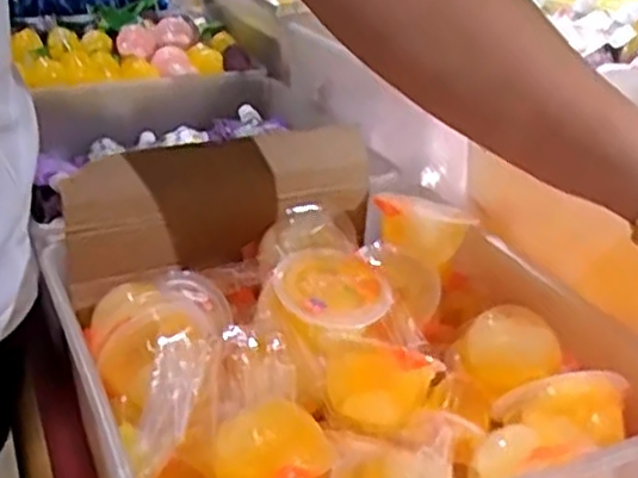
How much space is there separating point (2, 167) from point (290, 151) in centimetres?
19.4

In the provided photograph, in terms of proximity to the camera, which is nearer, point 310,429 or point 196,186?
point 310,429

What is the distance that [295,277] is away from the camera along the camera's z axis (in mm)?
518

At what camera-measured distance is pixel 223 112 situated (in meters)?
0.866

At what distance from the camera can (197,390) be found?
1.381ft

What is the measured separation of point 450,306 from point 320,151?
138 mm

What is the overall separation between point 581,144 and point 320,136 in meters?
0.217

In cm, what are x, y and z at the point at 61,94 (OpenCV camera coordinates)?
(-24.9, -14.0, 78.5)

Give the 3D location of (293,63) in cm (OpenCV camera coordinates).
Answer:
(-2.5, -17.7, 84.2)

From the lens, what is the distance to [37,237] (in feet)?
1.756

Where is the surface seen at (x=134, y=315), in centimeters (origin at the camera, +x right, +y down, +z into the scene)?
(-10.2, 4.2, 45.4)

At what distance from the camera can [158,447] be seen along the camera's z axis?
0.394 metres

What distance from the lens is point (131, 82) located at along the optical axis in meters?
0.811

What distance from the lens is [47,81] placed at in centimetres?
78.3

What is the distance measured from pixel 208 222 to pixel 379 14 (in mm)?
248

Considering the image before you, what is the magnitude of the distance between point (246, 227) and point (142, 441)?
0.250m

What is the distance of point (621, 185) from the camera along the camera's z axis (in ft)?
1.341

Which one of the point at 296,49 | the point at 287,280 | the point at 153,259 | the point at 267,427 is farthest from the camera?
the point at 296,49

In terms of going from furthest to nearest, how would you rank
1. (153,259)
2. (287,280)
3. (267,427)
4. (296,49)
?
(296,49), (153,259), (287,280), (267,427)

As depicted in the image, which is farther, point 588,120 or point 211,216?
point 211,216

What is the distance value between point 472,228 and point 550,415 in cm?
16.4

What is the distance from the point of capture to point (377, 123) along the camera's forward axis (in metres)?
0.690

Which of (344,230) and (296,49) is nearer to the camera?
(344,230)
